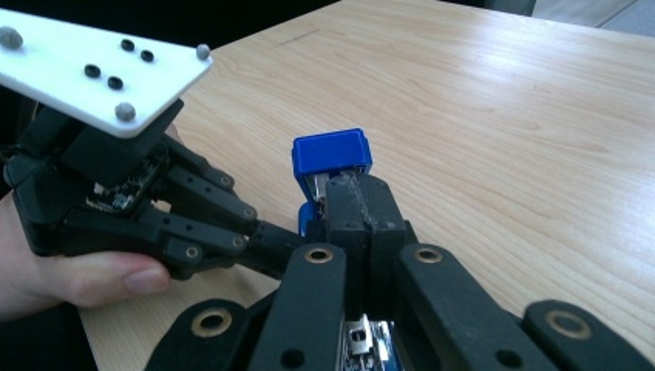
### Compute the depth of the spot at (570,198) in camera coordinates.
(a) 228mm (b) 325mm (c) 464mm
a

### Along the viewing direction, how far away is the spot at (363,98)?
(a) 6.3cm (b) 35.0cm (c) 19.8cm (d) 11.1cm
b

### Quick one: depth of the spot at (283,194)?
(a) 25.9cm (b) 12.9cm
a

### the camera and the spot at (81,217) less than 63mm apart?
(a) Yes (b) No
b

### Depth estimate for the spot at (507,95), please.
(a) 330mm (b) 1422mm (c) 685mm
a

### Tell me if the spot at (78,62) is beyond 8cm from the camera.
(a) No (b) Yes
b

